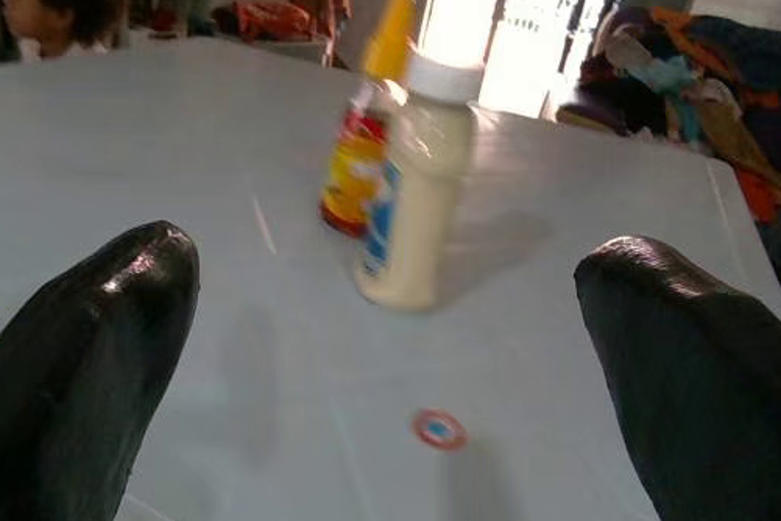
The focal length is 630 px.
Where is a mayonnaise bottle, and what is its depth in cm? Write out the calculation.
Location: (431, 144)
Endpoints: (391, 305), (449, 66)
Size in the image = √((449 - 391)² + (305 - 66)²) = 246 px
Real size ≈ 14.3 cm
Distance from the camera = focal length × real size / size in the image = 630 × 14.3 / 246 = 36.6 cm
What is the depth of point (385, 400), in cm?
30.6
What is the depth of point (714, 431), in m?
0.071
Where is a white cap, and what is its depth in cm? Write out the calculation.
Location: (448, 83)
Endpoints: (407, 71), (481, 87)
Size in the image = √((481 - 407)² + (87 - 71)²) = 76 px
Real size ≈ 4.0 cm
Distance from the camera = focal length × real size / size in the image = 630 × 4.0 / 76 = 33.2 cm
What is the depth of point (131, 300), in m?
0.080
